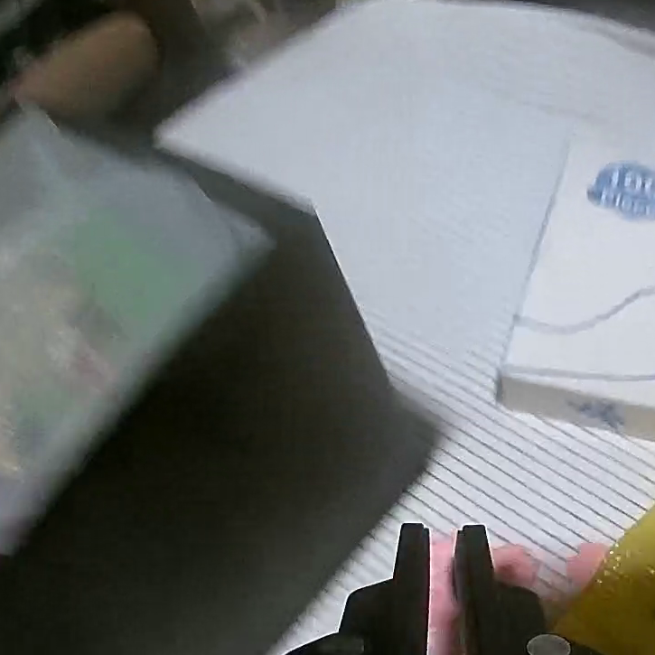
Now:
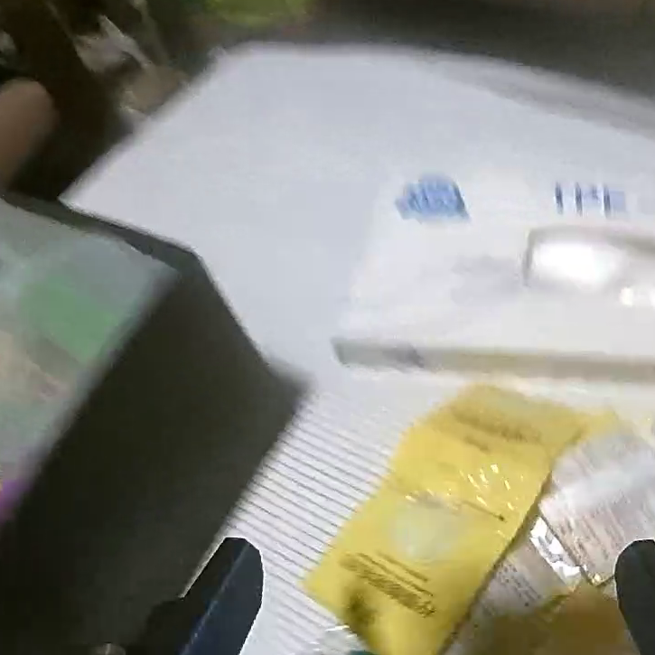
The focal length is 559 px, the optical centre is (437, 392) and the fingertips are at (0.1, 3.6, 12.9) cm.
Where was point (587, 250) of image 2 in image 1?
out of view
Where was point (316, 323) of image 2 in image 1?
[470, 344]
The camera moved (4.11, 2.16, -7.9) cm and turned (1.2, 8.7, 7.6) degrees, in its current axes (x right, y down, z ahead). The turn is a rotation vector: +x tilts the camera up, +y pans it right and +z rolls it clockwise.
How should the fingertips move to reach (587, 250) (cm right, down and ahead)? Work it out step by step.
Match in image 1: out of view, so can't triangulate
Estimated depth ≈ 28.7 cm
Right of the camera ≈ 8.1 cm
Down from the camera ≈ -7.6 cm
Offset = (right, down, depth) − fingertips = (8.1, -7.6, 28.7) − (0.1, 3.6, 12.9) = (8.0, -11.2, 15.8) cm
Is that point where the fingertips would close? no
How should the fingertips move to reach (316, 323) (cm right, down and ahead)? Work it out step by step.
Match in image 1: (470, 344)
Lens distortion: small
Without the rotation = (470, 344) rotated by (-1.2, -8.7, -7.6) degrees = (379, 357)
Shift in x = 379 − 316 = 63 px
Pixels from centre = 379 − 437 = -58 px
Depth = (focal length × move right − pixels from centre × move ahead) ÷ shift = (559 × 4.11 − (-58) × (-7.9)) ÷ 63 = (2297.49 − 458.2) ÷ 63 = 1839.29 ÷ 63 = 29.2 cm
Right of the camera ≈ -6.5 cm
Down from the camera ≈ -3.7 cm
Offset = (right, down, depth) − fingertips = (-6.5, -3.7, 29.2) − (0.1, 3.6, 12.9) = (-6.6, -7.3, 16.3) cm
Is that point where the fingertips would close? no
